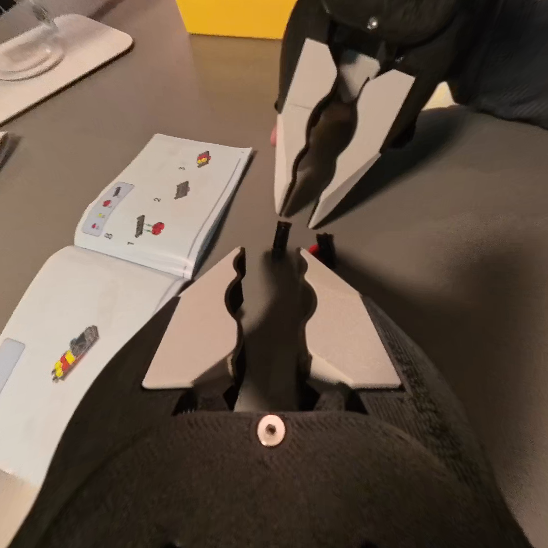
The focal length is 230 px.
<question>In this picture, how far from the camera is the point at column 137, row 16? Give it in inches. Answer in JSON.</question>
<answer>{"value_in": 13}</answer>
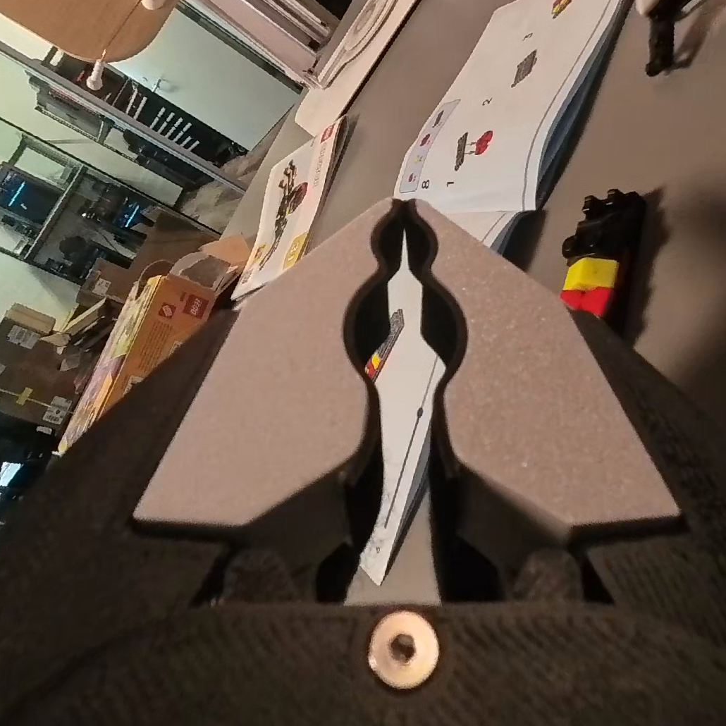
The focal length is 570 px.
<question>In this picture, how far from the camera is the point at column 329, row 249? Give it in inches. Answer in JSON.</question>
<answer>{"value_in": 4}</answer>
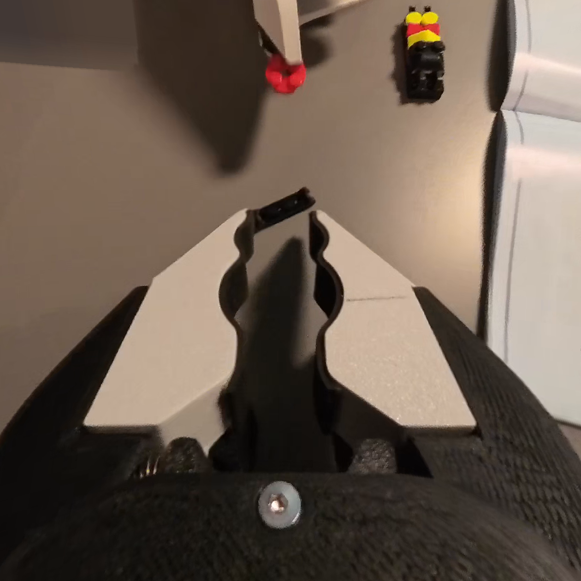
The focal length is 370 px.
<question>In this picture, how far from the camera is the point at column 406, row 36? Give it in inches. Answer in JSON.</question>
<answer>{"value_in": 7}</answer>
